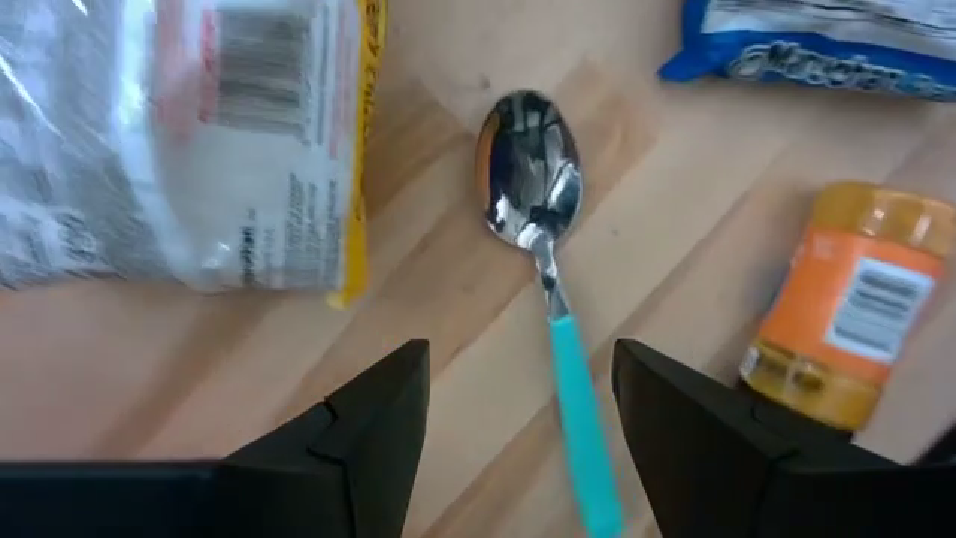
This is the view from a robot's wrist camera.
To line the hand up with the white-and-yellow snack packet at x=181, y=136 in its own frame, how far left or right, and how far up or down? 8.3 centimetres to the left / 4.7 centimetres up
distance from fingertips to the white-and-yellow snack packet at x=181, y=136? Roughly 9.8 centimetres
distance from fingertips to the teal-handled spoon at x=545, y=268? Roughly 8.1 centimetres
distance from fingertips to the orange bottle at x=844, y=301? Roughly 13.5 centimetres
